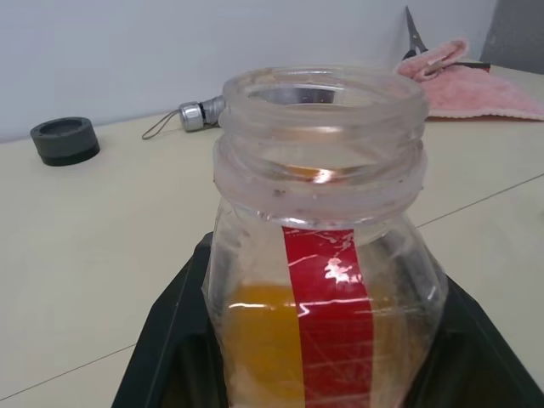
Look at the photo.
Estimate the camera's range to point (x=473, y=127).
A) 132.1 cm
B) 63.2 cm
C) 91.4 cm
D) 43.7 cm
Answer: D) 43.7 cm
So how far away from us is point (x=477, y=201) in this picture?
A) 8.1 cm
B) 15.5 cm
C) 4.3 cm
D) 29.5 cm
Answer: D) 29.5 cm
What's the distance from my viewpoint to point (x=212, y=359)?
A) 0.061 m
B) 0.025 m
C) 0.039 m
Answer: A) 0.061 m
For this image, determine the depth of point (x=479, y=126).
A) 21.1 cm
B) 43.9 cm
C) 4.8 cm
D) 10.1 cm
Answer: B) 43.9 cm
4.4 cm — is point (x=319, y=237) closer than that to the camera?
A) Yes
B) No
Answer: B) No
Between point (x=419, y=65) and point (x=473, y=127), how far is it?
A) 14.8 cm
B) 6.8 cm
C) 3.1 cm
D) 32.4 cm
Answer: A) 14.8 cm
